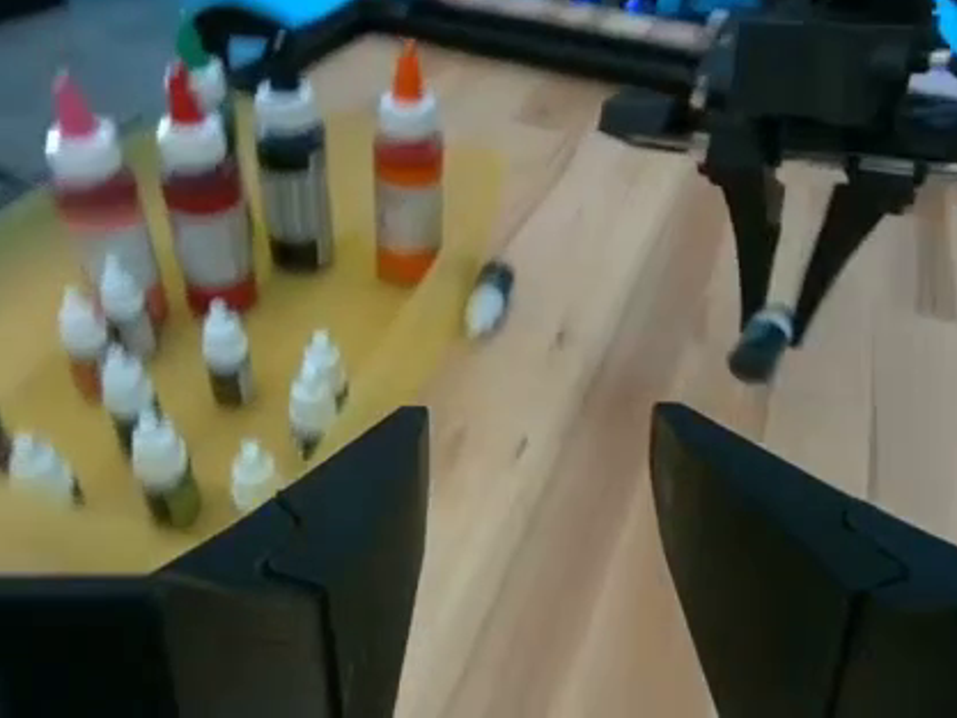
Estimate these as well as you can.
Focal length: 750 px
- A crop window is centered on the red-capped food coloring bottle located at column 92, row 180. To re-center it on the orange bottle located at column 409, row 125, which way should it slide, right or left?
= right
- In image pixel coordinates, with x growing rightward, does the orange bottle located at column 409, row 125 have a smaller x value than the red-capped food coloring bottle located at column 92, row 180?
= no
